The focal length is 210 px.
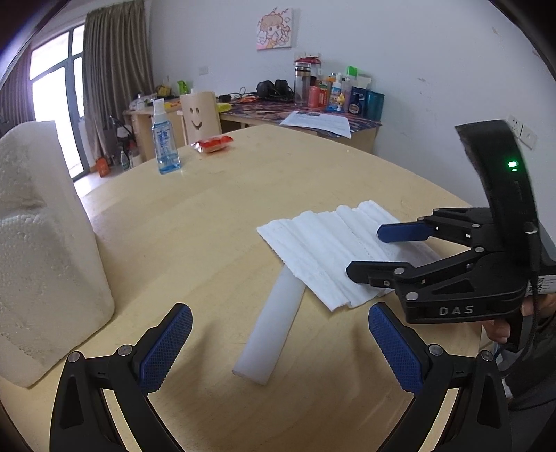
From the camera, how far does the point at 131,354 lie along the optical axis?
6.1cm

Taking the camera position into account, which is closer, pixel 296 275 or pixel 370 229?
pixel 296 275

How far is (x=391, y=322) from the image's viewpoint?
0.086 meters

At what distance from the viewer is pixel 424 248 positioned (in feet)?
0.659

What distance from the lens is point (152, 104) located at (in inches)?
68.29

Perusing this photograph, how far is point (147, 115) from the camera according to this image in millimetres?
1633

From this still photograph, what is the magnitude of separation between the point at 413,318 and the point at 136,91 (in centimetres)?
373.3

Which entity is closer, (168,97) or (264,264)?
(264,264)

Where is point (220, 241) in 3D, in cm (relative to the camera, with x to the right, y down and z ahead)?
(-5.7, -0.1, 20.1)

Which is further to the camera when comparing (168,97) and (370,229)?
(168,97)

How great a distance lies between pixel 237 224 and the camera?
22.1 cm

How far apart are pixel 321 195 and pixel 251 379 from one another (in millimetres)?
226

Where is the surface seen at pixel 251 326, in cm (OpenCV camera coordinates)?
(-2.0, 5.9, 14.1)

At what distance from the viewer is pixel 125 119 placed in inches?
78.89

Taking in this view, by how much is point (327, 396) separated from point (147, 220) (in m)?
0.252

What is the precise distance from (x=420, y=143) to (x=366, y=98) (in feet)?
1.076

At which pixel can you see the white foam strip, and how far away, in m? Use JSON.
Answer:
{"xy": [269, 332], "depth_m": 0.132}

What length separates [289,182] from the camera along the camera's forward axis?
0.960 feet
